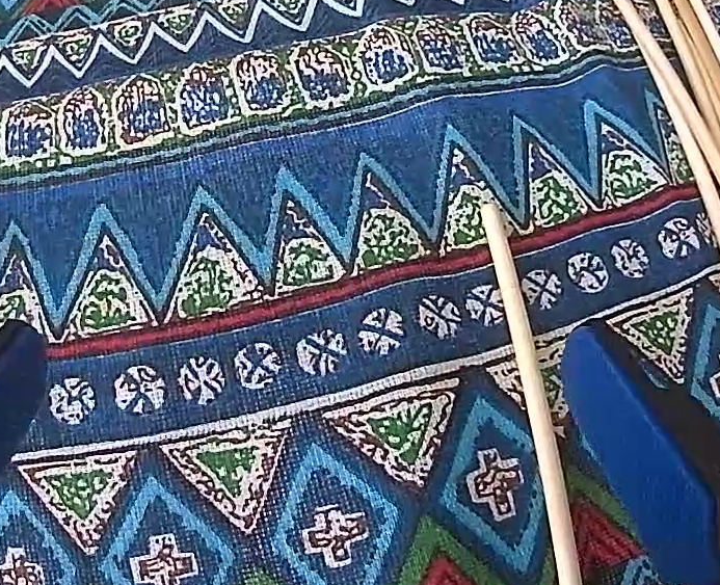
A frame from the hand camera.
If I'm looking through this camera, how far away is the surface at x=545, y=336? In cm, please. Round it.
About 16 cm.
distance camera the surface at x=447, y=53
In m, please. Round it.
About 0.19 m.
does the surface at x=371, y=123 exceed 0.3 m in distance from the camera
No.
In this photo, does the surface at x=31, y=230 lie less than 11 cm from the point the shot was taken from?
No.
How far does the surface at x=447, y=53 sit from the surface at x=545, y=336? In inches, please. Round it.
About 4 in.
